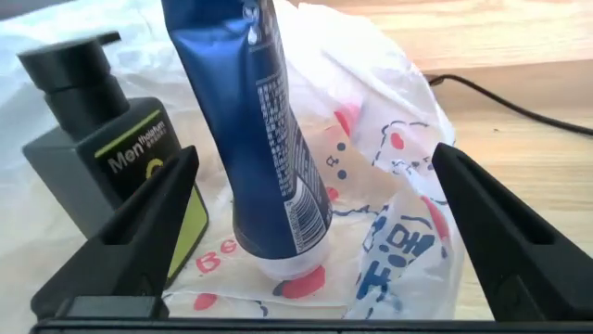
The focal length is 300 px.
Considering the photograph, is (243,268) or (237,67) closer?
(237,67)

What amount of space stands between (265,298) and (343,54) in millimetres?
135

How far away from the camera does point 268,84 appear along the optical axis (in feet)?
0.291

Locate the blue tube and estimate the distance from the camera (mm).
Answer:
(277, 147), 103 mm

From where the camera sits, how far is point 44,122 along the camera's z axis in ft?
0.559

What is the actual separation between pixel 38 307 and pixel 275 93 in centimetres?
7.4

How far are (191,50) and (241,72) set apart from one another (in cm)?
1.5

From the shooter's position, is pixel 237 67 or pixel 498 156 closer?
pixel 237 67

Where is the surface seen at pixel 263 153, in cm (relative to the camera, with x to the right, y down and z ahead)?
(-1.1, -0.4, 10.2)

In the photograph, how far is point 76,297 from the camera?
0.060 m

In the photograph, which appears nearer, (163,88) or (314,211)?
(314,211)

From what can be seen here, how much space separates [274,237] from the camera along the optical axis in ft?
0.429

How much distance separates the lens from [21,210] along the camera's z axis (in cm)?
18.5

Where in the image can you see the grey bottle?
(110, 167)

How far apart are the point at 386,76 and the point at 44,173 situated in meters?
0.169

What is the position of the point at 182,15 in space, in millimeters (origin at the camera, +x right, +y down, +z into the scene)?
(-30, -40, 79)

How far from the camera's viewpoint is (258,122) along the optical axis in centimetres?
9.4

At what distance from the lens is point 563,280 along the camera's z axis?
6.6 centimetres

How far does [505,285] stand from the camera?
0.262 feet

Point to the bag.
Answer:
(407, 223)
